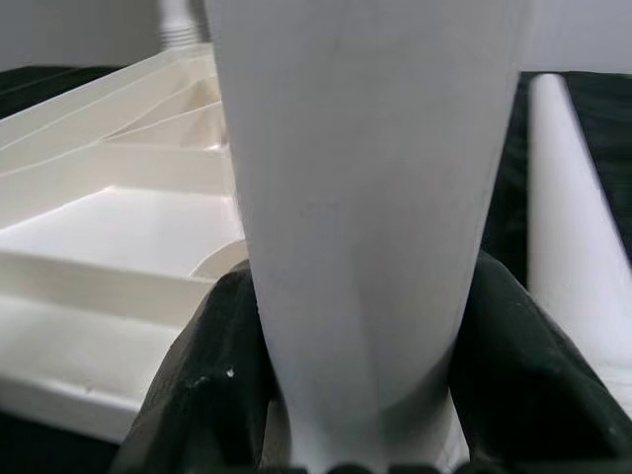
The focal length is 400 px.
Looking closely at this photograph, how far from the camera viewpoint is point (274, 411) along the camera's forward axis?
0.069m

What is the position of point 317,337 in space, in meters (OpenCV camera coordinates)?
(0.000, 0.015, 0.057)

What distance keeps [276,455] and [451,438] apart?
0.032 meters

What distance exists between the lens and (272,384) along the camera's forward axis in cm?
6.6

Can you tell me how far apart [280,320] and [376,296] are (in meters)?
0.015

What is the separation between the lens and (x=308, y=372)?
0.061 metres

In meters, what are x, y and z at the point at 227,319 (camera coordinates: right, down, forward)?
(-0.014, 0.014, 0.062)

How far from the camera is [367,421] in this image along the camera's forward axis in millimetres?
65

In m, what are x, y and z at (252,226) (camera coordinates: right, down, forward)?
(-0.009, -0.001, 0.055)

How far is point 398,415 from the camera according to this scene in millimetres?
65

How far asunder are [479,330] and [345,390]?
0.073ft

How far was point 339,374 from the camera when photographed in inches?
2.37

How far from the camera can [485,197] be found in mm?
53

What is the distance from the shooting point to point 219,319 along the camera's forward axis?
0.062 meters

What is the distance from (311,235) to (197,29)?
0.451 metres

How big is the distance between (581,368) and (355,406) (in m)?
0.033

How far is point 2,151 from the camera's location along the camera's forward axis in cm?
25.1

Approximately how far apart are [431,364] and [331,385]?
0.016m
